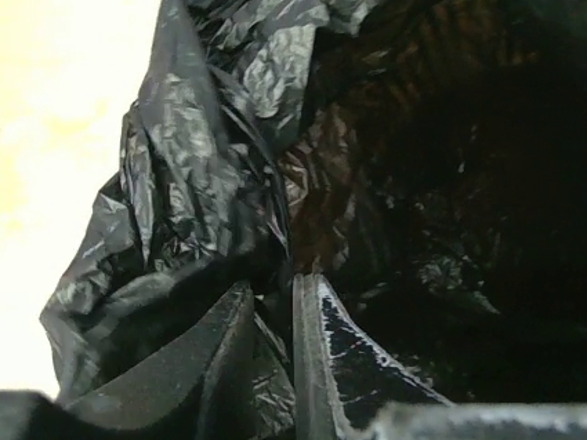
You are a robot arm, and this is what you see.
Q1. How much is the distance from the surface at 232,119 to the surface at 513,224? Answer in a sentence.
A1. The distance separating the surface at 232,119 and the surface at 513,224 is roughly 19.1 cm.

Q2. How much is the distance from the surface at 521,435 to the surface at 195,357? Answer in a sentence.
A2. The distance separating the surface at 521,435 and the surface at 195,357 is roughly 7.0 cm.

Q3. How much is the distance from the surface at 220,262 to the surface at 167,115? Answer in a sentence.
A3. The distance separating the surface at 220,262 and the surface at 167,115 is roughly 3.9 cm.

Q4. How far is the surface at 220,262 from where the picture was taken? Answer in a sentence.
A4. The distance between the lens and the surface at 220,262 is 13.2 cm.

Q5. What is the depth value of the surface at 513,224? Answer in a sentence.
A5. The surface at 513,224 lies at roughly 28.6 cm from the camera.

Q6. Distance of the surface at 232,119 from camera < 11 cm?
A6. Nope.

Q7. What's the range from the camera to the surface at 521,435? Answer in a sentence.
A7. The camera's distance to the surface at 521,435 comes out to 3.3 cm.

